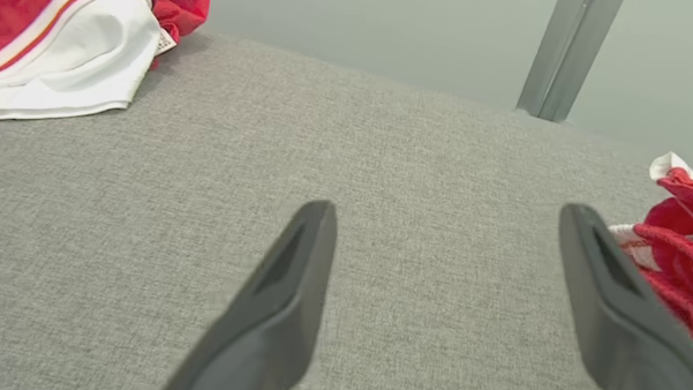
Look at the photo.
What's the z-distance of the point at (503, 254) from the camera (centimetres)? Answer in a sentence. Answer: The z-distance from the camera to the point at (503, 254) is 28.5 cm.
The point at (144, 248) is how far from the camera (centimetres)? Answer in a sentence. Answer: The distance between the lens and the point at (144, 248) is 25.4 cm.
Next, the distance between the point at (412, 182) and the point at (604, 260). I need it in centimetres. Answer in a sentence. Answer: A straight line from the point at (412, 182) to the point at (604, 260) would be 23.5 cm long.
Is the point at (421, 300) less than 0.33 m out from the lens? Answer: yep
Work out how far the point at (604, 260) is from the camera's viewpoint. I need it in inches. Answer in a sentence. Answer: The range from the camera to the point at (604, 260) is 3.5 in.
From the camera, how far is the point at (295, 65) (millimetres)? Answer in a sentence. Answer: The point at (295, 65) has a depth from the camera of 441 mm.
